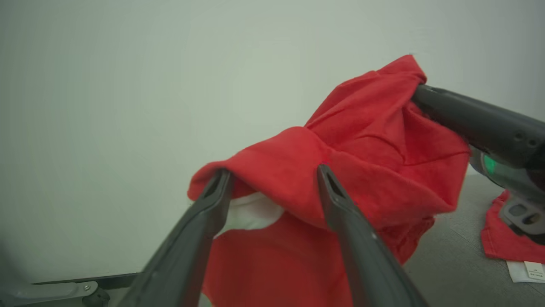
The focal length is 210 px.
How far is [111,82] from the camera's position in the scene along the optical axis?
0.43 meters

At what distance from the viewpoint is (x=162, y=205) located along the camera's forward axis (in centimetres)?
55.5

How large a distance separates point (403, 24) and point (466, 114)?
1.905ft

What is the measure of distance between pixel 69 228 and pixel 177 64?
0.50 metres

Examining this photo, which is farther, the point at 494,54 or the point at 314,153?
the point at 494,54

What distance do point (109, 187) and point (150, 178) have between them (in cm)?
9.8

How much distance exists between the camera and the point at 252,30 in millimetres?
457

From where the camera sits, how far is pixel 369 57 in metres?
0.54

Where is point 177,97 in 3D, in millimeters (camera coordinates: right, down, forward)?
(-220, -151, 473)

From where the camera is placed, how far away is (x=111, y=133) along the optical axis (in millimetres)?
462

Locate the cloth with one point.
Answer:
(349,170)

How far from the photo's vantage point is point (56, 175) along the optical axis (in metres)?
0.46

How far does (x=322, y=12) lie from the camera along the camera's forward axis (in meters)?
0.47

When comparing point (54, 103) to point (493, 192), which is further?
point (493, 192)

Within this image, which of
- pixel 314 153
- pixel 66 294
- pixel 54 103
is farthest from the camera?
pixel 66 294

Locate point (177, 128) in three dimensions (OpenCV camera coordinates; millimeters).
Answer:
(-231, -85, 497)

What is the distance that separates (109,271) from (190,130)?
484mm

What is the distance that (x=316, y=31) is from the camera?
19.21 inches
